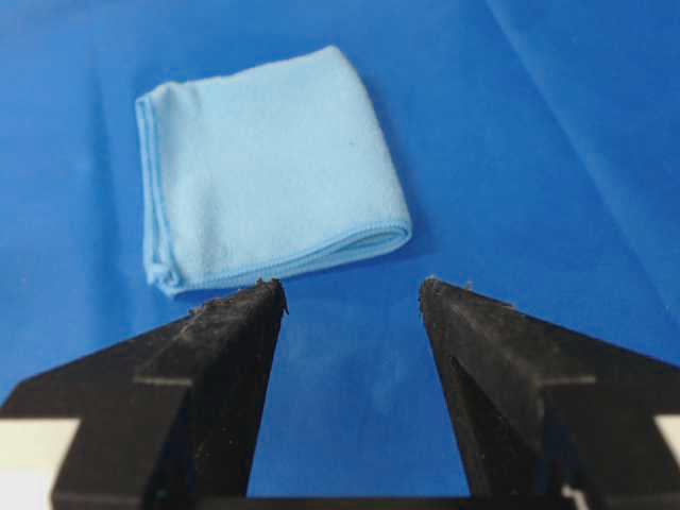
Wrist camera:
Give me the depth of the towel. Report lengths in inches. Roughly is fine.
around 16 inches
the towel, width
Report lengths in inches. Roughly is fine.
around 6 inches
